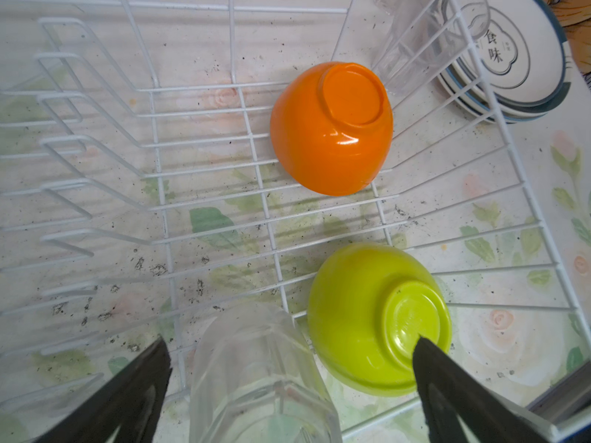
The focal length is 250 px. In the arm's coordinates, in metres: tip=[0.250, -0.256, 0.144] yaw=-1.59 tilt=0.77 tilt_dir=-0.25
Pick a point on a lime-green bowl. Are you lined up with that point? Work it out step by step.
Lime-green bowl: pixel (376, 303)
Where the gripper would land if it went straight down: (258, 318)
Gap right in the image ≈ 0.069 m
Gap up in the image ≈ 0.014 m
Image right, in the arm's axes = (cos(yaw), sin(yaw)) = (cos(-1.59), sin(-1.59)) = (-0.019, -1.000)
Image up, in the arm's axes = (-sin(yaw), cos(yaw)) = (1.000, -0.019)
Move = gap right × image right + gap up × image up = 0.069 × (-0.019, -1.000) + 0.014 × (1.000, -0.019) = (0.013, -0.069) m
Target = tip + move = (0.250, -0.256) + (0.013, -0.069) = (0.263, -0.325) m
Length of the move = √(0.013² + (-0.069)²) = 0.070 m
Lined up (within 0.02 m)? 0.070 ≥ 0.02, so no
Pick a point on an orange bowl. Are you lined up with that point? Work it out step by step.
Orange bowl: pixel (332, 116)
Where the gripper would land if it went straight down: (258, 318)
Gap right in the image ≈ 0.043 m
Gap up in the image ≈ 0.139 m
Image right, in the arm's axes = (cos(yaw), sin(yaw)) = (cos(-1.59), sin(-1.59)) = (-0.019, -1.000)
Image up, in the arm's axes = (-sin(yaw), cos(yaw)) = (1.000, -0.019)
Move = gap right × image right + gap up × image up = 0.043 × (-0.019, -1.000) + 0.139 × (1.000, -0.019) = (0.138, -0.046) m
Target = tip + move = (0.250, -0.256) + (0.138, -0.046) = (0.388, -0.302) m
Length of the move = √(0.138² + (-0.046)²) = 0.145 m
Lined up (within 0.02 m)? 0.145 ≥ 0.02, so no
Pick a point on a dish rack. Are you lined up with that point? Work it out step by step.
Dish rack: pixel (130, 217)
Where the gripper would land if it went straight down: (258, 318)
Gap right in the image ≈ -0.112 m
Gap up in the image ≈ 0.080 m
Image right, in the arm's axes = (cos(yaw), sin(yaw)) = (cos(-1.59), sin(-1.59)) = (-0.019, -1.000)
Image up, in the arm's axes = (-sin(yaw), cos(yaw)) = (1.000, -0.019)
Move = gap right × image right + gap up × image up = -0.112 × (-0.019, -1.000) + 0.080 × (1.000, -0.019) = (0.082, 0.110) m
Target = tip + move = (0.250, -0.256) + (0.082, 0.110) = (0.332, -0.146) m
Length of the move = √(0.082² + 0.110²) = 0.137 m
Lined up (within 0.02 m)? 0.137 ≥ 0.02, so no
